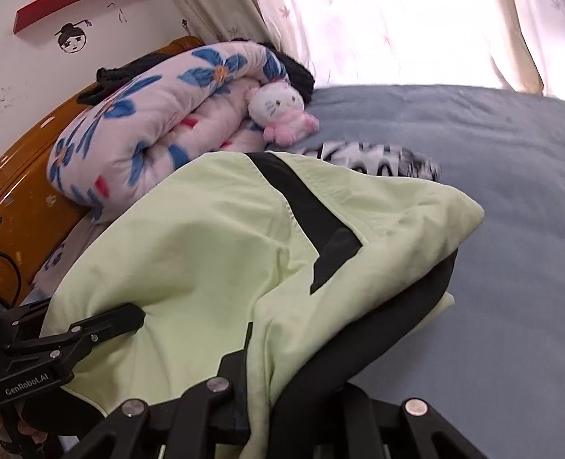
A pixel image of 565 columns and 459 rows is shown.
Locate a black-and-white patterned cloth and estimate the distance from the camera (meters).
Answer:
(371,159), 0.459 meters

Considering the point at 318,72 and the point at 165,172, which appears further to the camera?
the point at 318,72

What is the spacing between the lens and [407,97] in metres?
0.80

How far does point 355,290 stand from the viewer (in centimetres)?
8.7

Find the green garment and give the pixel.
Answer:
(204, 263)

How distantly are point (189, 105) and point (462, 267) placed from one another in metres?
0.65

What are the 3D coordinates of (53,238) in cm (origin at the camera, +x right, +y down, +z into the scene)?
(-87.5, 0.6, 79.2)

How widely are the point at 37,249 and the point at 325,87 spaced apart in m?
1.35

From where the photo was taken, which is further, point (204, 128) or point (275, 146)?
point (275, 146)

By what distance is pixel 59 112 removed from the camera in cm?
77.9

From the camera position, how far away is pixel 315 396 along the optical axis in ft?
0.23

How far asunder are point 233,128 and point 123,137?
33.8cm

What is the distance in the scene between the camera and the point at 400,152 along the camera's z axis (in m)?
0.45

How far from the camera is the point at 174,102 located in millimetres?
550

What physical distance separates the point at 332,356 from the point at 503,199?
490 mm

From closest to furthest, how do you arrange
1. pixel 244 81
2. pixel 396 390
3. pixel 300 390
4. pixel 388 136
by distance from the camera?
pixel 300 390, pixel 396 390, pixel 388 136, pixel 244 81

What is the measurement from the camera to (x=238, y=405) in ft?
0.23

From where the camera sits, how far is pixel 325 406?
6.9 cm

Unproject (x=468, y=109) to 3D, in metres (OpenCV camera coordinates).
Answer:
(0.541, -0.366, 0.618)

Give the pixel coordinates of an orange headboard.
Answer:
[19,200]
